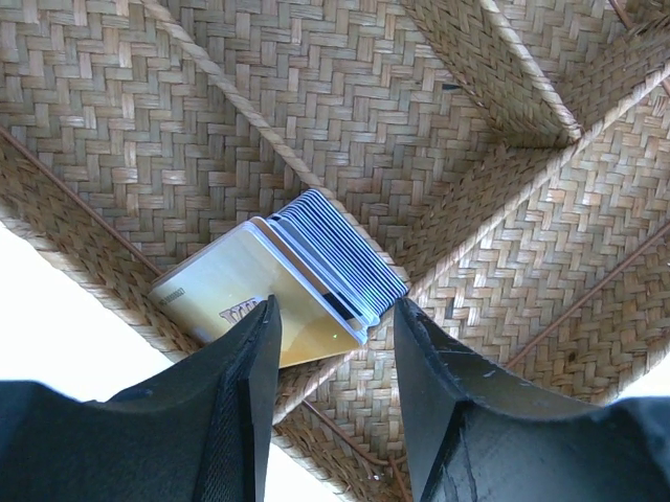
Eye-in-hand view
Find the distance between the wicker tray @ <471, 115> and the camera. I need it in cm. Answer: ~21.9 centimeters
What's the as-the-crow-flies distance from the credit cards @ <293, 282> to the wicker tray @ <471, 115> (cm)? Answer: ~12.9 centimeters
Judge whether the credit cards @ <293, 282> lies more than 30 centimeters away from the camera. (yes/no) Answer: no
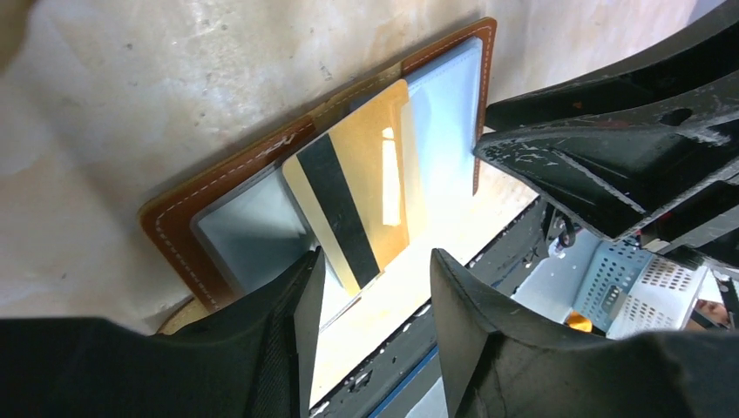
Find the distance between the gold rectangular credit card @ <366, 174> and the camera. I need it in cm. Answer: ~14.1 centimeters
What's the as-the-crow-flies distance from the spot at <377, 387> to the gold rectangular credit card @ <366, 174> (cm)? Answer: ~18.5 centimeters
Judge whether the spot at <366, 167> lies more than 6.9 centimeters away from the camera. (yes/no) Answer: yes
